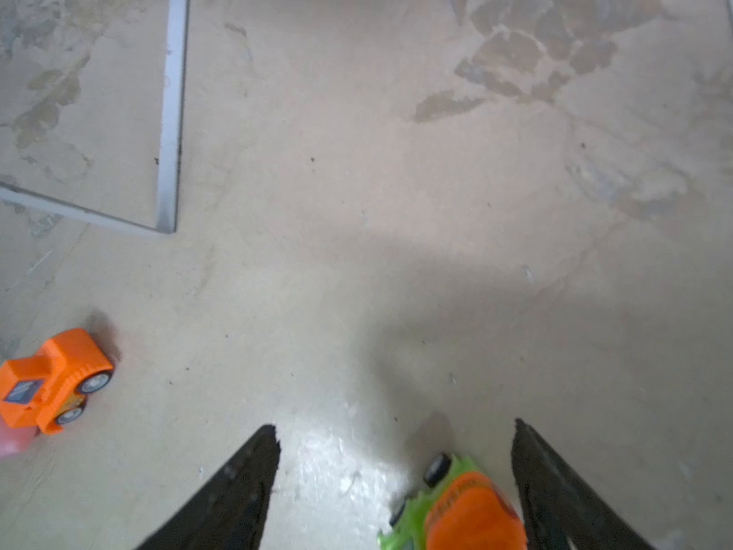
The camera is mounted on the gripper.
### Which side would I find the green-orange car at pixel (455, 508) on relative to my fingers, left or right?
Right, judging by the image.

